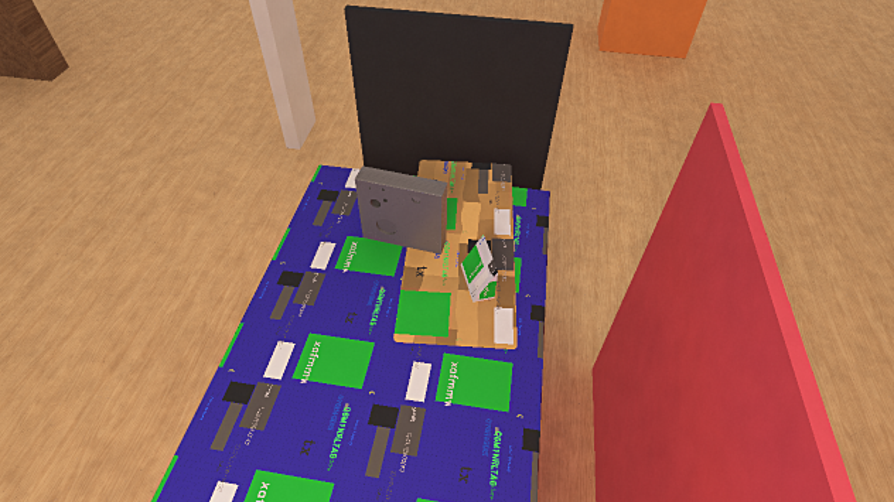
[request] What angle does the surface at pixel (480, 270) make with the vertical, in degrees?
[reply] 28
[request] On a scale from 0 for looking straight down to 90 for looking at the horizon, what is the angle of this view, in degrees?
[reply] 42
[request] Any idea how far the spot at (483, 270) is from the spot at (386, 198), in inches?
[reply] 8
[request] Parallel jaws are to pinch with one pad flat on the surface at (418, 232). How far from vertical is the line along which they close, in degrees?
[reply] 90
